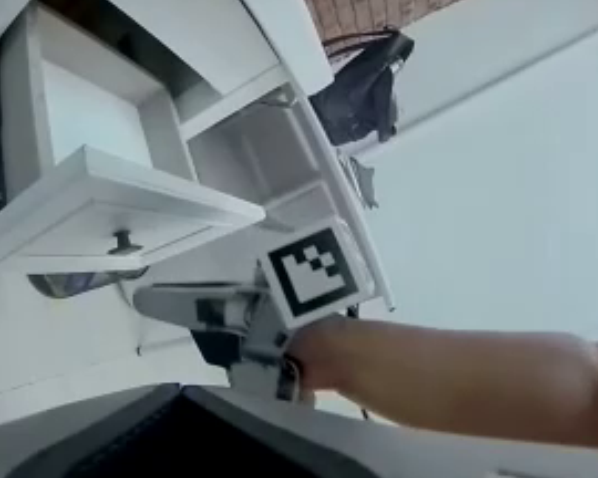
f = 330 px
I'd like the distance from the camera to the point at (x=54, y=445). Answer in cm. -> Its depth is about 5 cm.
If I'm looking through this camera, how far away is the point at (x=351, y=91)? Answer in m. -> Its depth is about 1.07 m.
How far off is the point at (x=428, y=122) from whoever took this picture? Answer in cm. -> The point at (x=428, y=122) sits about 154 cm away.
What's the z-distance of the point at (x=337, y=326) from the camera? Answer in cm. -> Estimated at 26 cm.
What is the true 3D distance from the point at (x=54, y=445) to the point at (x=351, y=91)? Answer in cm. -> roughly 116 cm
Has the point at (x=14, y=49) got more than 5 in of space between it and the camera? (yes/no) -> yes
